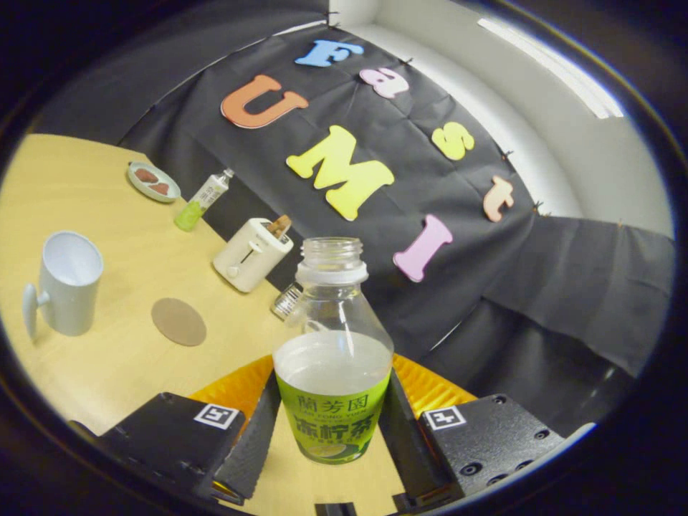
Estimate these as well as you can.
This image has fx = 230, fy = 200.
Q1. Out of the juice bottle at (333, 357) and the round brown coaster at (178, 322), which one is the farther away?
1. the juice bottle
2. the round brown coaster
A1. 2.

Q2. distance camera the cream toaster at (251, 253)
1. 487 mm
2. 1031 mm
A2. 1.

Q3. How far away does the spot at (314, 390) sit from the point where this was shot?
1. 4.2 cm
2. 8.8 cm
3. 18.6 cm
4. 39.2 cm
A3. 2.

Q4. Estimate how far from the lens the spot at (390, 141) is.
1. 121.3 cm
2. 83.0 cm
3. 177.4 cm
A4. 2.

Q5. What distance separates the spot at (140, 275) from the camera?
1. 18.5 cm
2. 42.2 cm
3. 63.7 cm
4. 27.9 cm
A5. 4.

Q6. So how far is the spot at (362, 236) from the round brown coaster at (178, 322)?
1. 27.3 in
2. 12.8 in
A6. 1.

